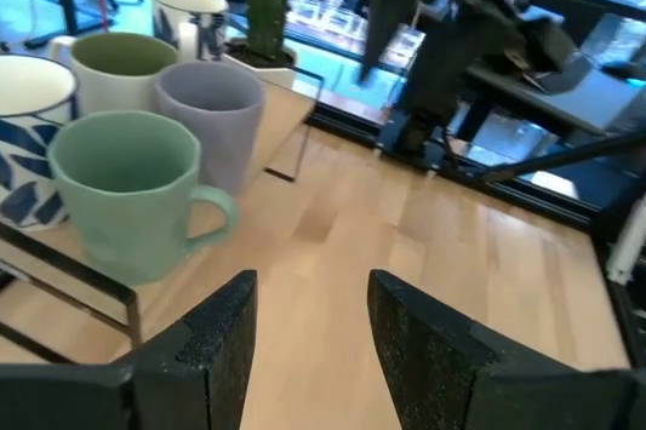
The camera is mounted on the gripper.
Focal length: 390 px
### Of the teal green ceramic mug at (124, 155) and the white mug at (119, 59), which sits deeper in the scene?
The white mug is farther.

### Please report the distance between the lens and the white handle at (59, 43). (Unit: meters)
0.35m, roughly.

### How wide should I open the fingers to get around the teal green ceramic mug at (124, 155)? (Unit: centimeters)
Somewhere near 9cm.

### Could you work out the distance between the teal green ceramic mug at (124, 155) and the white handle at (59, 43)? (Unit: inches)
About 7in.

